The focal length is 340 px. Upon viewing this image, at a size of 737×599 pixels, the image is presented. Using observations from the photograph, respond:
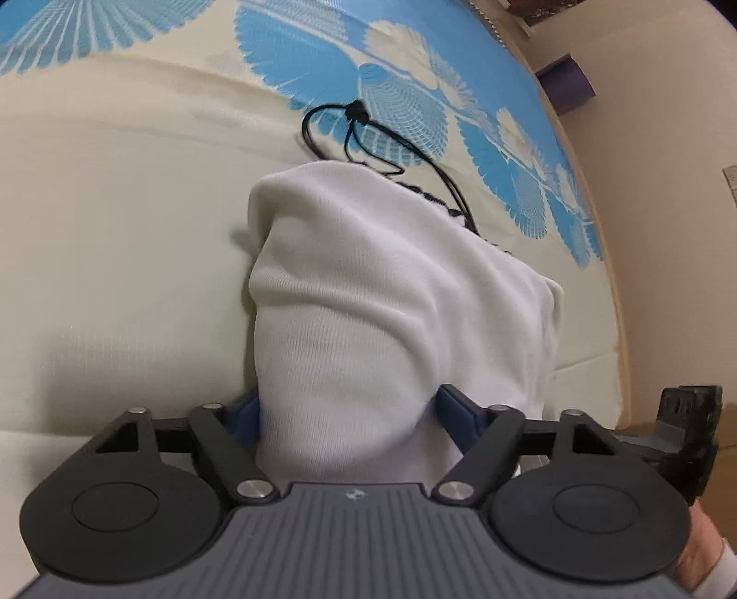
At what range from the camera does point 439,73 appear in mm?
413

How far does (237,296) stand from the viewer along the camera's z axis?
166 millimetres

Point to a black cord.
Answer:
[355,115]

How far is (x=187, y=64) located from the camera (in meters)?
0.167

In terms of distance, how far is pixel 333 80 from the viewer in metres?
0.256

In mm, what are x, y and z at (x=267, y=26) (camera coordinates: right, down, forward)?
(-81, -249, 221)

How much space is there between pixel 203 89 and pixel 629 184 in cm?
142.8

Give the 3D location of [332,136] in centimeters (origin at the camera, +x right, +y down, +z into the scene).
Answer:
(-2.0, -12.9, 23.8)

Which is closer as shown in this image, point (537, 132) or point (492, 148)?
point (492, 148)

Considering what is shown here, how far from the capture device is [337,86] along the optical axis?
257mm

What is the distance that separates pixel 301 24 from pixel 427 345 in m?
0.328

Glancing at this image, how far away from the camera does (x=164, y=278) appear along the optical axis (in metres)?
0.143

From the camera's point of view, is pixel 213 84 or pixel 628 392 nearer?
pixel 213 84

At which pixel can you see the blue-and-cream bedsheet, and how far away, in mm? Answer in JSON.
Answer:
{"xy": [115, 221], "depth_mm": 131}

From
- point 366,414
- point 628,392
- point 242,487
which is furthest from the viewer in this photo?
point 628,392

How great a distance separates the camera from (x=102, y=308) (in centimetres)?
12.1

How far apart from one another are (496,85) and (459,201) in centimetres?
50.8

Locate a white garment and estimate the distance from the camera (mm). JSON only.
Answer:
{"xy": [392, 295], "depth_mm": 127}

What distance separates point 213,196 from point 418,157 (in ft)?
0.688

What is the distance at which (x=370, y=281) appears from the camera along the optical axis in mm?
126
